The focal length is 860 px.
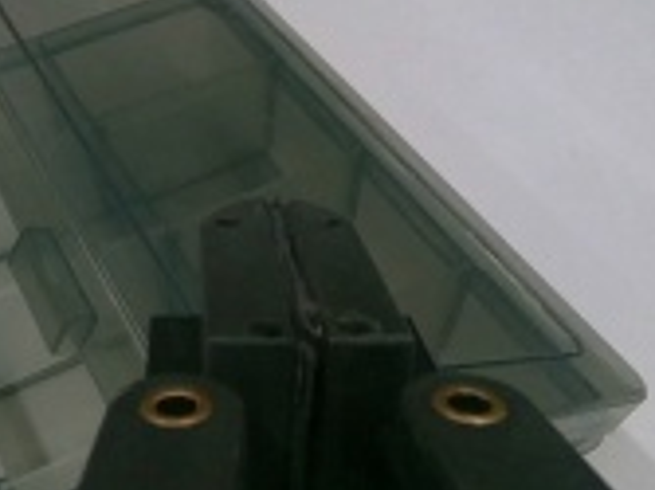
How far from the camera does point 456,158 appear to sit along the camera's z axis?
0.313 m

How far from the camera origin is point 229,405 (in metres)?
0.072

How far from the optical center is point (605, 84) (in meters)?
0.347

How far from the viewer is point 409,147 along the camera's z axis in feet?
1.010

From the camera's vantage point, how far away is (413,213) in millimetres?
243

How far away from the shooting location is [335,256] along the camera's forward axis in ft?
0.316

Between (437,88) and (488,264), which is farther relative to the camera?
(437,88)

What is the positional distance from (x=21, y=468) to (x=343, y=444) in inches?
6.43

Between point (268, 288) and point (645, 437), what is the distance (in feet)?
0.631

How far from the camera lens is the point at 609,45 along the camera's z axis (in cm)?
36.4

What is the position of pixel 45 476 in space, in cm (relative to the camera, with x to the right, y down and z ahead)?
(-7.4, 6.1, 21.7)

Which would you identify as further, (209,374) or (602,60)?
(602,60)

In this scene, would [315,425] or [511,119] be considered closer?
[315,425]

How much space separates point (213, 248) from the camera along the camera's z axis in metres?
0.097

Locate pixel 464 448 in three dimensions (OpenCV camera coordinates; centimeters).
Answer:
(1.0, 1.6, 6.9)

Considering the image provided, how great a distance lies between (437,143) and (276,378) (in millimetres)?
247

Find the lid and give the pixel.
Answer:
(151,56)

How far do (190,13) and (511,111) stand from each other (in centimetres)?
12.7
